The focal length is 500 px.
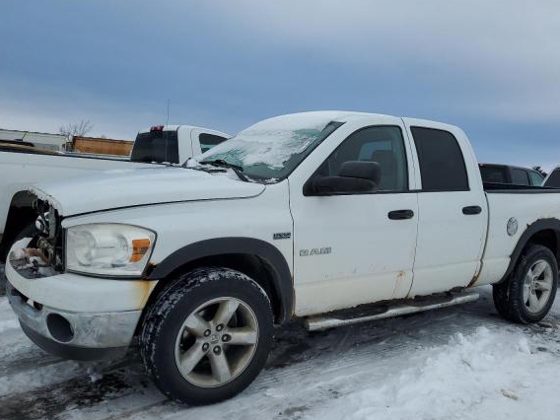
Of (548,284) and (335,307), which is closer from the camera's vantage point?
(335,307)

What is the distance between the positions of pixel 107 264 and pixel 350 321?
1771 millimetres

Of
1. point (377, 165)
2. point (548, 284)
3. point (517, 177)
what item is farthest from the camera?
point (517, 177)

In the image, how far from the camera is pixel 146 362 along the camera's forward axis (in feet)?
9.26

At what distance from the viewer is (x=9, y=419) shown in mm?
2836

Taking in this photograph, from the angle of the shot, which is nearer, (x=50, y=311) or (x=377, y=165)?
(x=50, y=311)

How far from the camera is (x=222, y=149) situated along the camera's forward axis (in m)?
4.34

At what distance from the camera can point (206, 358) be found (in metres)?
3.16

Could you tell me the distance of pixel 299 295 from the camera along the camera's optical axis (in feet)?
11.0

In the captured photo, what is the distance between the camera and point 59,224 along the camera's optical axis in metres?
3.03

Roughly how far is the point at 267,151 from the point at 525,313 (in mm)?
3195

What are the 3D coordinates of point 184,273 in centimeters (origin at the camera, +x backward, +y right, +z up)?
(-298, -57, -38)

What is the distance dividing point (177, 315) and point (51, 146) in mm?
30942

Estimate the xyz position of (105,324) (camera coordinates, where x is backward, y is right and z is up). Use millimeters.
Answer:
(-2692, -931, -614)

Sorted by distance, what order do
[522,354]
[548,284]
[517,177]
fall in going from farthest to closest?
[517,177] → [548,284] → [522,354]

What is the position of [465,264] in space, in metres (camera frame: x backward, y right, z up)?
(-4.39, 1.64, -0.48)

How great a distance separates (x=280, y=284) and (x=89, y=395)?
1.38 m

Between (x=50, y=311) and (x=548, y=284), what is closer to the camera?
(x=50, y=311)

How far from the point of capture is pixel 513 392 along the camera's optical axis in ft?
11.2

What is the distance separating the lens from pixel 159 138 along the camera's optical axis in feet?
27.2

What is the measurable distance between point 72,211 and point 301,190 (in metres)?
1.42

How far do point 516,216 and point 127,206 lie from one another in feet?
12.2

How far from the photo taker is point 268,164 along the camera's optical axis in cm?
360
